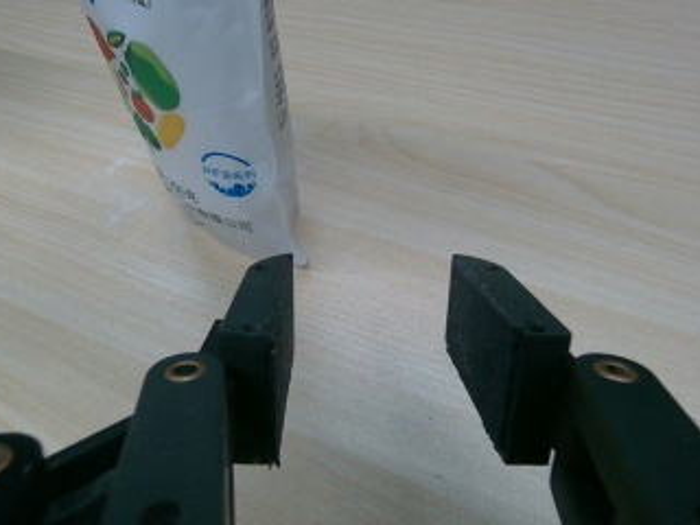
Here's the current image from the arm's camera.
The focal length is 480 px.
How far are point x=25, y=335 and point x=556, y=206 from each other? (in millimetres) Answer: 208 millimetres
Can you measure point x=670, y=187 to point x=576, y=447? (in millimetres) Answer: 182 millimetres
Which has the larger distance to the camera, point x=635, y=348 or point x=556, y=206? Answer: Point x=556, y=206
